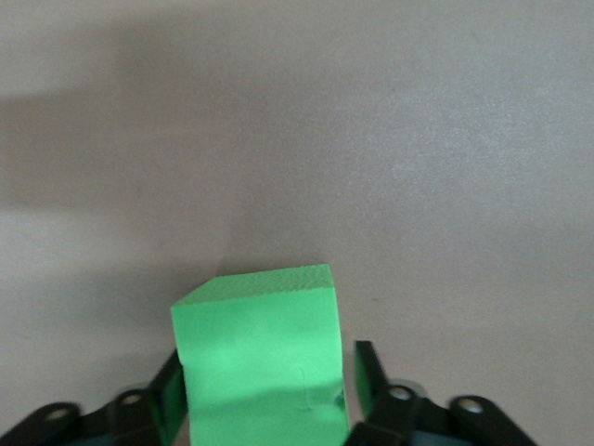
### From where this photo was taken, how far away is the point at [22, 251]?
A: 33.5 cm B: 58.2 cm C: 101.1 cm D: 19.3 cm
D

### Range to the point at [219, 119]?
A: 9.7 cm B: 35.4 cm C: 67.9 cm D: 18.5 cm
D

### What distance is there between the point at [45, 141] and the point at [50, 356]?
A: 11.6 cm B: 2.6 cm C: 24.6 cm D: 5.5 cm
A

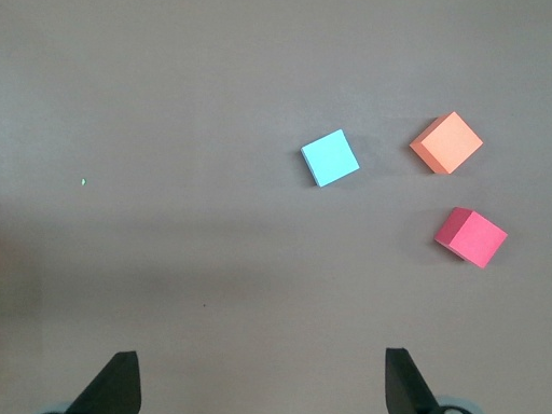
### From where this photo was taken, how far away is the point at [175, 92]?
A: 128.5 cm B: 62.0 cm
B

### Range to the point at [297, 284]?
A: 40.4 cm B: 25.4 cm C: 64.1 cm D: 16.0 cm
C

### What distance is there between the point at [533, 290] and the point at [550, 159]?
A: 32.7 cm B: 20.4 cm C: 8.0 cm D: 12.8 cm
B

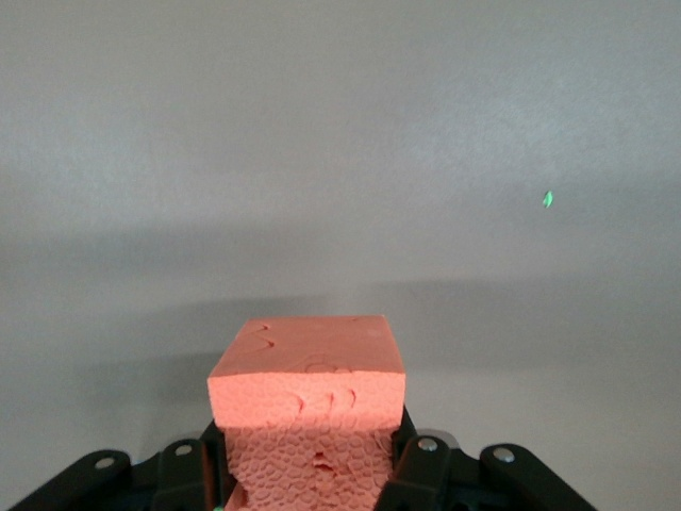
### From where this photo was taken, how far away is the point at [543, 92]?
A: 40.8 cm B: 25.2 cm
B

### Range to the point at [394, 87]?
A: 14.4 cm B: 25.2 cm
B

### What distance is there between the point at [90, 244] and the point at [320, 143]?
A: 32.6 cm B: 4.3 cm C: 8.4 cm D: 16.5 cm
D

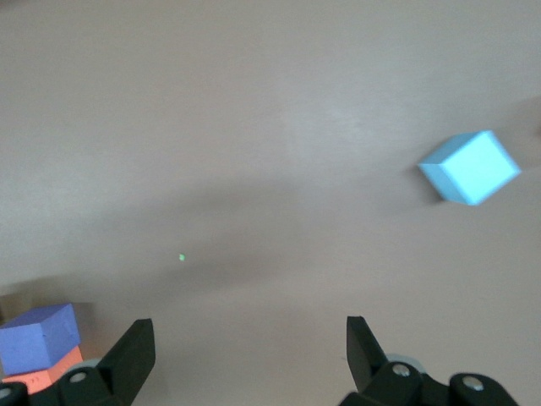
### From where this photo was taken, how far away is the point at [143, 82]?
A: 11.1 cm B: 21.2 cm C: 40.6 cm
C

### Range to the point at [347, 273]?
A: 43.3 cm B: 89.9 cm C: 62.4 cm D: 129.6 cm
A

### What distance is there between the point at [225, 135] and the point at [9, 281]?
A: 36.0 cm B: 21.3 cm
A

